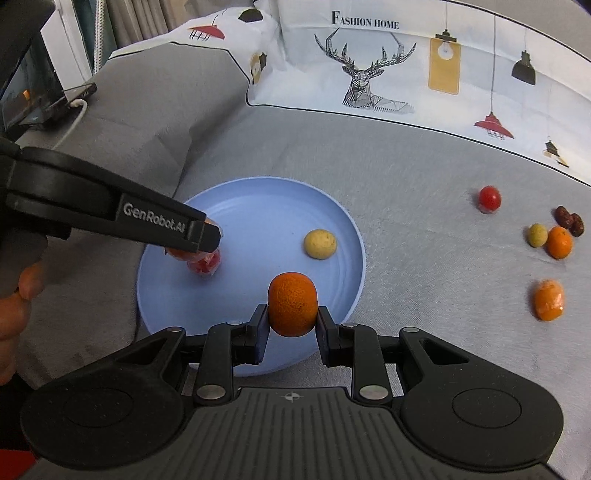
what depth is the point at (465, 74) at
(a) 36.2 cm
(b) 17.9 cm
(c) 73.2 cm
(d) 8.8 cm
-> a
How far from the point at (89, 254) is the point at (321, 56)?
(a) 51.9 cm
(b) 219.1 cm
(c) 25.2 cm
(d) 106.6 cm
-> a
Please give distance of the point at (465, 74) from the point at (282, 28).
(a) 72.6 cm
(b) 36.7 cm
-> b
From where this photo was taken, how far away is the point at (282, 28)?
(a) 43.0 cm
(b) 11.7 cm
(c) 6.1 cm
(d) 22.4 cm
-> a
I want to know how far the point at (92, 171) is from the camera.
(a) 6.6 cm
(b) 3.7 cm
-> a
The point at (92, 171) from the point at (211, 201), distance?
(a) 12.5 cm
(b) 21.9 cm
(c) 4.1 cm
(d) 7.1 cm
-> b
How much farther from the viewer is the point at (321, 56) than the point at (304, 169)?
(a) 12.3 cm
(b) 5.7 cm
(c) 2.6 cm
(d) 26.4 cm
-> a
